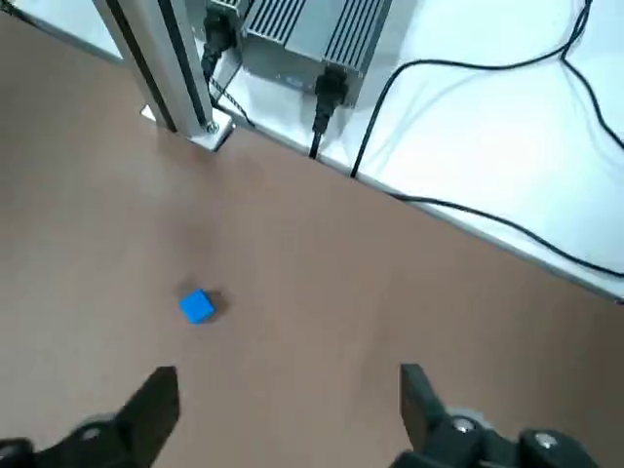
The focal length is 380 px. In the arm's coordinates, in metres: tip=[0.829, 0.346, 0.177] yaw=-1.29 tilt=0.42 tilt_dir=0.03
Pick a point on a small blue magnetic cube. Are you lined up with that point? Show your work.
Small blue magnetic cube: at (196, 306)
Going straight down, the gripper lands at: (282, 358)
Gap right in the picture ≈ -0.071 m
Gap up in the picture ≈ 0.040 m
Picture right, in the arm's axes = (cos(yaw), sin(yaw)) = (cos(-1.29), sin(-1.29)) = (0.277, -0.961)
Picture up, in the arm's axes = (-sin(yaw), cos(yaw)) = (0.961, 0.277)
Move = gap right × picture right + gap up × picture up = -0.071 × (0.277, -0.961) + 0.040 × (0.961, 0.277) = (0.019, 0.079) m
Target = tip + move = (0.829, 0.346) + (0.019, 0.079) = (0.848, 0.425) m
Distance to move = √(0.019² + 0.079²) = 0.081 m
Lined up (within 0.02 m)? 0.081 ≥ 0.02, so no
